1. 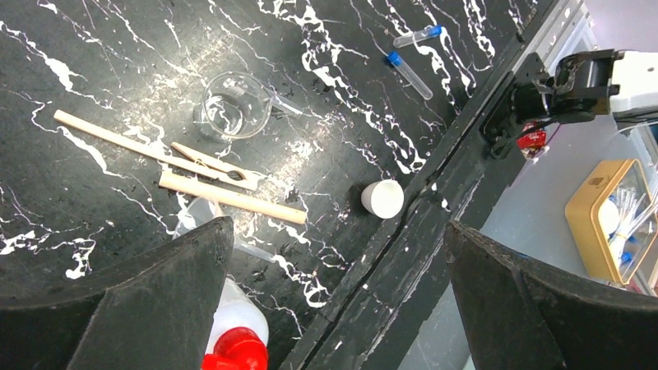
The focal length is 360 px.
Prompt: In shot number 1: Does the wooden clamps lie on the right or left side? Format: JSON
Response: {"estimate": "left"}

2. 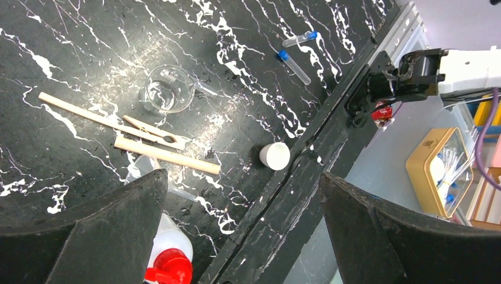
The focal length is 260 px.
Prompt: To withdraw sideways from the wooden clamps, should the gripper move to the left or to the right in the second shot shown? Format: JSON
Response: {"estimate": "right"}

